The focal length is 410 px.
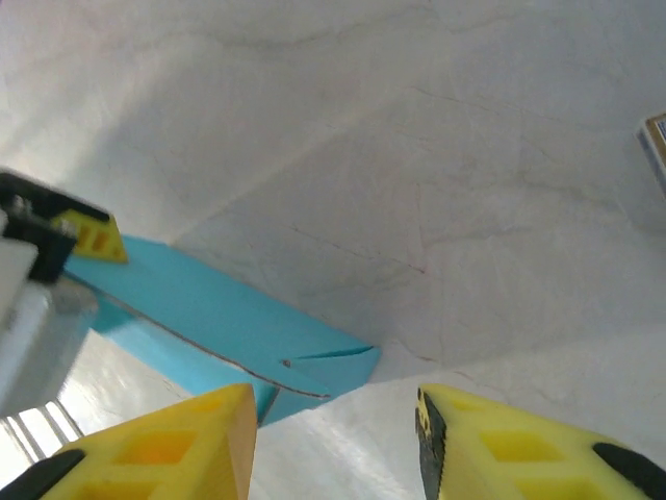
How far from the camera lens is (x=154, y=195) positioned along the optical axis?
36.0 centimetres

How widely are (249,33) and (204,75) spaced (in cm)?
5.3

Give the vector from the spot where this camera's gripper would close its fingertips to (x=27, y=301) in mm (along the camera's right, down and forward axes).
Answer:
(-86, -21, 21)

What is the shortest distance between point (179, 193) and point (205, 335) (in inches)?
8.45

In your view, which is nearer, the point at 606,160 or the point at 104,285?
the point at 104,285

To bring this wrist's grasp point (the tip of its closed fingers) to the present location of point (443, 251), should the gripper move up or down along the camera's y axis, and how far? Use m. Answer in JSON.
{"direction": "up", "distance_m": 0.035}

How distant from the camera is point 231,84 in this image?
344 mm

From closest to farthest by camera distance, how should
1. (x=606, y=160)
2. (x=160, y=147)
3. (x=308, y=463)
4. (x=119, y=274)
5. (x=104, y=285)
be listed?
1. (x=104, y=285)
2. (x=119, y=274)
3. (x=606, y=160)
4. (x=308, y=463)
5. (x=160, y=147)

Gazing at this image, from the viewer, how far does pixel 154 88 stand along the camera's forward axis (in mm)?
380

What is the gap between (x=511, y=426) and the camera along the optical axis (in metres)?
0.070

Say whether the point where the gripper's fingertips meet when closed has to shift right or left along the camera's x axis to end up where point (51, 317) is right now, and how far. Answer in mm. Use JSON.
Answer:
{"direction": "left", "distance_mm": 82}

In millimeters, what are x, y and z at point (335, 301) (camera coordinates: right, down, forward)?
(5, 34, 280)

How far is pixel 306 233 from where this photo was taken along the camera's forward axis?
297 millimetres

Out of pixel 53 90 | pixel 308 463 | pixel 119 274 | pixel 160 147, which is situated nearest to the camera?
pixel 119 274

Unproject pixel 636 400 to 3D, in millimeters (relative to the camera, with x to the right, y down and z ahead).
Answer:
(159, 77, 209)

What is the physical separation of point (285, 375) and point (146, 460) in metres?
0.088

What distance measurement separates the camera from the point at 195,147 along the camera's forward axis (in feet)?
1.148

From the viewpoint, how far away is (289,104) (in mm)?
319

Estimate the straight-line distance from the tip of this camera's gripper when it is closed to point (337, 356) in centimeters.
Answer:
11.3

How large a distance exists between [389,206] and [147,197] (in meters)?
0.222

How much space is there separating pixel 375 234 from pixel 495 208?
0.254ft

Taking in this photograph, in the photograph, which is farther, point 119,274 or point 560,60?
point 560,60

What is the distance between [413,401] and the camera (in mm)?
251

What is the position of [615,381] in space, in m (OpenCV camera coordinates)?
(0.152, 0.069, 0.214)

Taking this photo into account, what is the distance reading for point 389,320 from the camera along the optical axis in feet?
0.867

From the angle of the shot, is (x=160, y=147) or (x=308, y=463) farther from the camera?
(x=160, y=147)

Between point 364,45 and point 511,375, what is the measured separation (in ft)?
0.807
